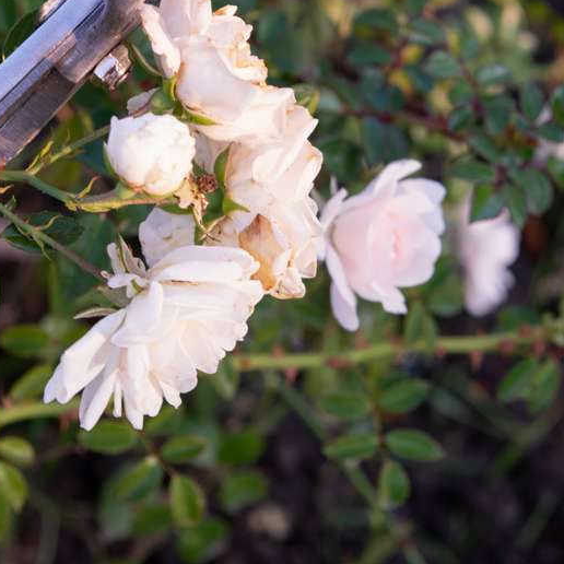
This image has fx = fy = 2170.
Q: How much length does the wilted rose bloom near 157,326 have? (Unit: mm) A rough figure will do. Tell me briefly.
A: around 49 millimetres
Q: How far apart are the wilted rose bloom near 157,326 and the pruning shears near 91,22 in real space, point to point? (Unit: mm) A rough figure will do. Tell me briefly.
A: About 71 millimetres.
